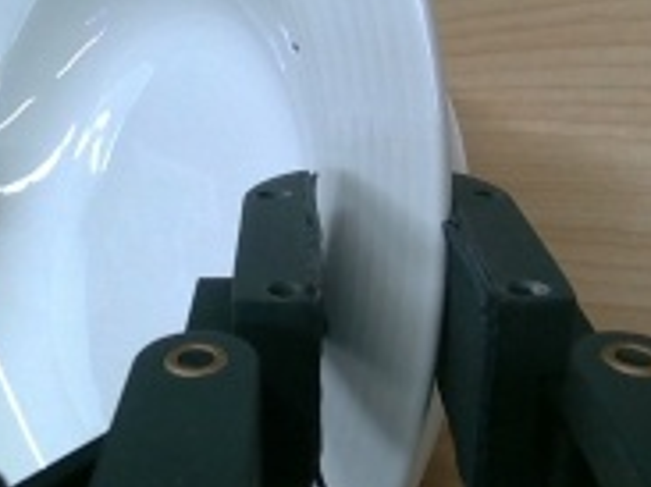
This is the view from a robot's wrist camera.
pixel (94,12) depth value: 200 millimeters.
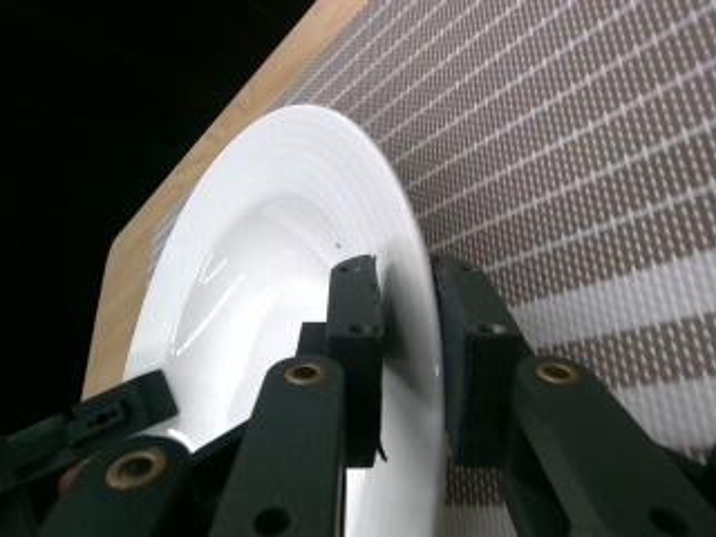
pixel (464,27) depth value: 159 millimeters.
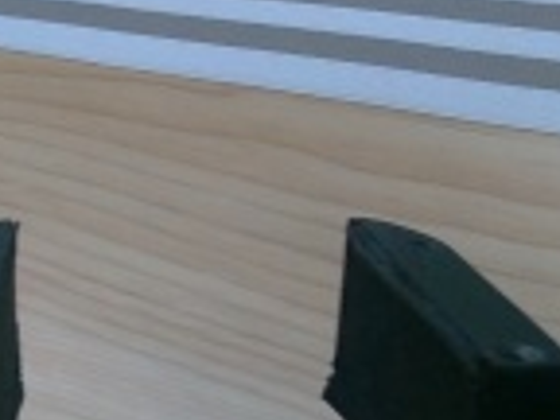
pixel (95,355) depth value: 189 millimeters.
